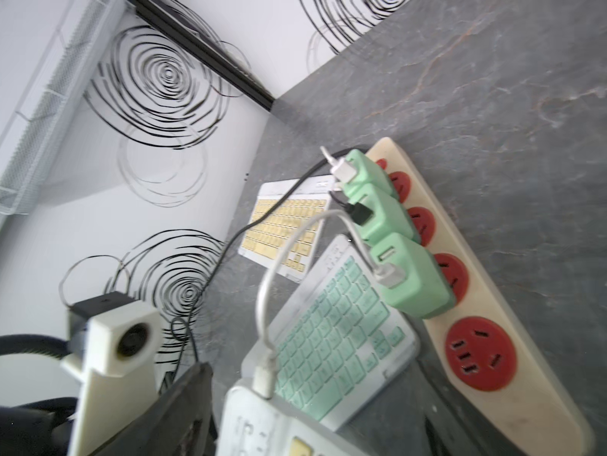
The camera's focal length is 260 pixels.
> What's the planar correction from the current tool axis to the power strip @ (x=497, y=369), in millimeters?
To line the gripper up with the power strip @ (x=497, y=369) in its own frame, it should move 99 millimeters to the right and 37 millimeters down.
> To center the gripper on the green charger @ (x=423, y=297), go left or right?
Easy: right.
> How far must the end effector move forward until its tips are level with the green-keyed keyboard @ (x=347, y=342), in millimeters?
The green-keyed keyboard @ (x=347, y=342): 114 millimeters.
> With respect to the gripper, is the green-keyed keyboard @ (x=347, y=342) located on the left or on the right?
Confirmed: right.
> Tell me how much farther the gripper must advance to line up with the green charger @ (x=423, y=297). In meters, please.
It's 0.051 meters.
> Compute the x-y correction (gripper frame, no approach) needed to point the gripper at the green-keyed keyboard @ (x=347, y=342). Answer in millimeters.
It's 34 millimeters to the right and 116 millimeters down in the gripper's frame.
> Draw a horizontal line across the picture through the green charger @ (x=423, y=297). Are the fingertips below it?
Yes.
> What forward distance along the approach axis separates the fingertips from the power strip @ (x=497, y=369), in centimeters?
Something like 2.9 centimeters.
